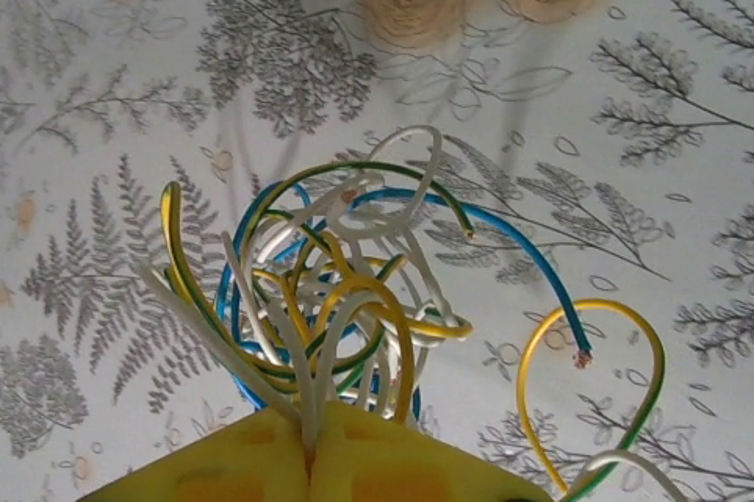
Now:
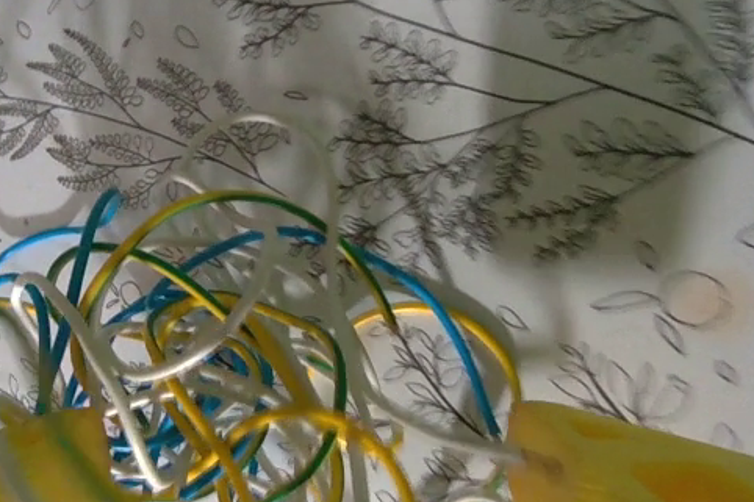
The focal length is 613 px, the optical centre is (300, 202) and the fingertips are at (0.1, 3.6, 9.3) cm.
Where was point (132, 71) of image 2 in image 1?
[511, 171]
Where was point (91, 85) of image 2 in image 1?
[471, 181]
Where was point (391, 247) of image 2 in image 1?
out of view
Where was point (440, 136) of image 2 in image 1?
out of view
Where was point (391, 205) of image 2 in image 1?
out of view
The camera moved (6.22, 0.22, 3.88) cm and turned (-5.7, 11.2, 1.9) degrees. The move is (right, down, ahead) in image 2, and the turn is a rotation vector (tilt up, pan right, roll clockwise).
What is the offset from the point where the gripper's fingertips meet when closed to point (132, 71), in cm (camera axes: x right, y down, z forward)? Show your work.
Match in image 1: (511, 171)
Lens distortion: small
With the camera's turn undone = (511, 171) rotated by (5.7, -11.2, -1.9) degrees = (383, 107)
Disparity in x = 383 - 132 = 251 px
Pixels from centre = 383 - 300 = 83 px
Depth = (focal length * move right - pixels from centre * move ahead) / disparity = (613 * 6.22 - 83 * 3.88) / 251 = (3812.86 - 322.04) / 251 = 3490.82 / 251 = 13.9 cm
Right of the camera = (x - centre x) * depth / focal length = (132 - 300) * 13.9 / 613 = -3.8 cm
Down from the camera = (y - centre y) * depth / focal length = (71 - 202) * 13.9 / 613 = -3.0 cm
From the fingertips = (right, down, depth) - fingertips = (-3.8, -3.0, 13.9) - (0.1, 3.6, 9.3) = (-3.9, -6.6, 4.6) cm
Is that point where the fingertips would close? no
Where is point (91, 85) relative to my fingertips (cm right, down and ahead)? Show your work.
Match in image 1: (471, 181)
Lens distortion: small
With the camera's turn undone = (471, 181) rotated by (5.7, -11.2, -1.9) degrees = (346, 118)
Disparity in x = 346 - 91 = 255 px
Pixels from centre = 346 - 300 = 46 px
Depth = (focal length * move right - pixels from centre * move ahead) / disparity = (613 * 6.22 - 46 * 3.88) / 255 = (3812.86 - 178.48) / 255 = 3634.38 / 255 = 14.3 cm
Right of the camera = (x - centre x) * depth / focal length = (91 - 300) * 14.3 / 613 = -4.9 cm
Down from the camera = (y - centre y) * depth / focal length = (85 - 202) * 14.3 / 613 = -2.7 cm
From the fingertips = (right, down, depth) - fingertips = (-4.9, -2.7, 14.3) - (0.1, 3.6, 9.3) = (-5.0, -6.3, 5.0) cm
Is that point where the fingertips would close? no
